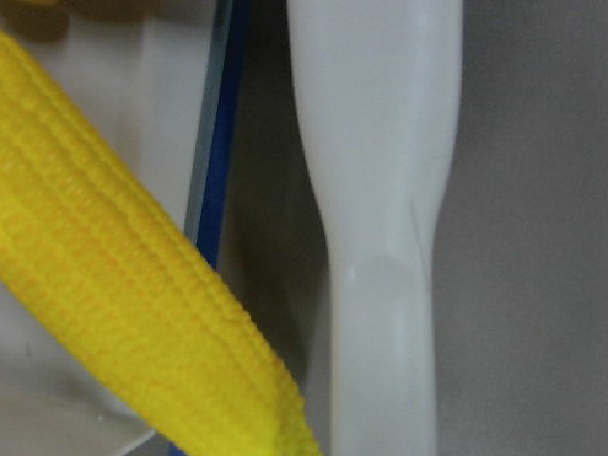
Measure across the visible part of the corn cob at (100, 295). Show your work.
True size ≈ 4.5 cm
Edges: (54, 335), (177, 230)
Size in pixels = √((177 - 54)² + (335 - 230)²) = 162 px
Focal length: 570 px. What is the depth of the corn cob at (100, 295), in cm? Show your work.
Distance from the camera = focal length × true size / size in pixels = 570 × 4.5 / 162 = 15.8 cm
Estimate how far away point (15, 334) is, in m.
0.213
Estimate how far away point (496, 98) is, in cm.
18.9
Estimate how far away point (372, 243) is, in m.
0.119
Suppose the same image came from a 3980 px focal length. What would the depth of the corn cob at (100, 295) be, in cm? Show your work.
Distance from the camera = focal length × true size / size in pixels = 3980 × 4.5 / 162 = 110.6 cm
